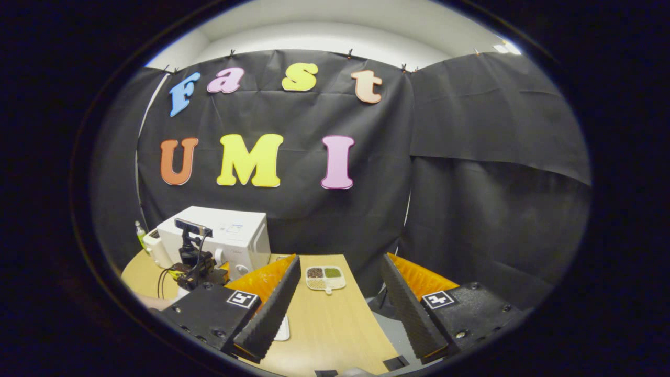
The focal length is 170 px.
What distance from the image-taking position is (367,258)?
988 mm

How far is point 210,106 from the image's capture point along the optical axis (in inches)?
23.70

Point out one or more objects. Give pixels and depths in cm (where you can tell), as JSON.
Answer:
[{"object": "microwave oven", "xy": [230, 239], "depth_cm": 43.7}, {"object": "flat white rectangular plate", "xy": [283, 329]}]

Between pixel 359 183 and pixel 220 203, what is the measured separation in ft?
2.518

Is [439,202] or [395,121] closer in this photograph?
[439,202]

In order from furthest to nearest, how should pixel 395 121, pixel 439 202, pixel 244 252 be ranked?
pixel 395 121
pixel 439 202
pixel 244 252

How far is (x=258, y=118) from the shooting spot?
2.389ft

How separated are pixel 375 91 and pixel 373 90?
0.012 m

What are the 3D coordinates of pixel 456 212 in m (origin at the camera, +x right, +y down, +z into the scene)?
(0.539, 0.101, 0.604)

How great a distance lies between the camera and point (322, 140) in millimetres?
810

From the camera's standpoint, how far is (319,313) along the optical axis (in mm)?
413

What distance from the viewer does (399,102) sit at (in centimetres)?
80.3

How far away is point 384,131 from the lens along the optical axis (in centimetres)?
84.1

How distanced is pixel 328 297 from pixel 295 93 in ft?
3.517

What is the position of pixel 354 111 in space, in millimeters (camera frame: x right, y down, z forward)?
(98, -499, 803)

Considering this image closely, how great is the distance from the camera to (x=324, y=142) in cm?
80.3

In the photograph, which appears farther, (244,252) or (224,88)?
(224,88)

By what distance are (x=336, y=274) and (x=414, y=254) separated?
50.1 centimetres
